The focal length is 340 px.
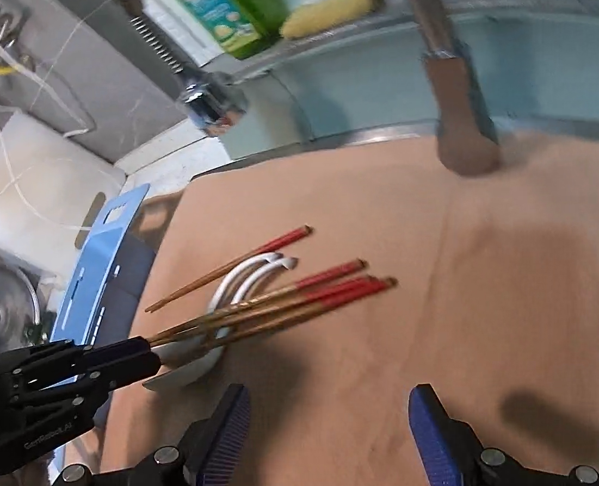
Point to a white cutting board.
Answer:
[34,197]

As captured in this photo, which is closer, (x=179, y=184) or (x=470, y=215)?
(x=470, y=215)

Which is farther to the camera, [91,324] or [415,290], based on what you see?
[91,324]

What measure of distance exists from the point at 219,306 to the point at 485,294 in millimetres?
207

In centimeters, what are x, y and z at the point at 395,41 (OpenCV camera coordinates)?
(7.7, -18.2, 24.9)

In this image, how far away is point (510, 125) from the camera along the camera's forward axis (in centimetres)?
25.3

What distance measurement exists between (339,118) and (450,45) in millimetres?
176

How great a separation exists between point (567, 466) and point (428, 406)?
108 millimetres

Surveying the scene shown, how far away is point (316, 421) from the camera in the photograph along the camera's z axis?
0.190 metres

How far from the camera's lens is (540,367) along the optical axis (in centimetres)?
13.5

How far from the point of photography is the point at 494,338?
0.157m

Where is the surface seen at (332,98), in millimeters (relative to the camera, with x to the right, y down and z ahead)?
(31, -156, 334)

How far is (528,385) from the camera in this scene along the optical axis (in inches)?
5.27

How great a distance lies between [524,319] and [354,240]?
13.1 centimetres

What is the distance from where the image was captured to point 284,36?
0.389m

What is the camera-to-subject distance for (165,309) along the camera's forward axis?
1.115ft

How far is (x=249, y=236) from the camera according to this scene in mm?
312

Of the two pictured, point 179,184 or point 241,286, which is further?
point 179,184
